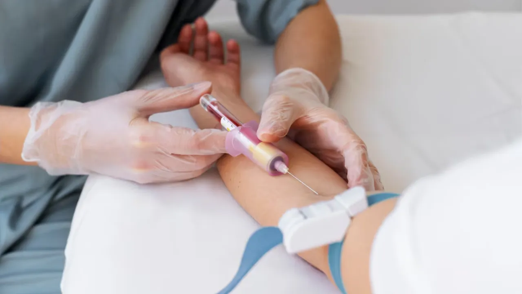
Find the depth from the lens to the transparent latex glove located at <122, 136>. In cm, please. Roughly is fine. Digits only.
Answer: 64
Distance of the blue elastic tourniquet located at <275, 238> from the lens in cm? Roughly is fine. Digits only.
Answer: 50
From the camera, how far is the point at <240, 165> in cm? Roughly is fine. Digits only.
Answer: 64
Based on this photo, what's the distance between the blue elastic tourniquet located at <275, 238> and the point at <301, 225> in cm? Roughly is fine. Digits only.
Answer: 4
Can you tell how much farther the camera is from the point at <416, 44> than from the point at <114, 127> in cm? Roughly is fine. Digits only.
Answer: 26
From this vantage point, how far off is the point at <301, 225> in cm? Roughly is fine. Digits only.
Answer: 47
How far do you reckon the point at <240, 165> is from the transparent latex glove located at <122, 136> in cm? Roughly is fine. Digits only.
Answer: 12
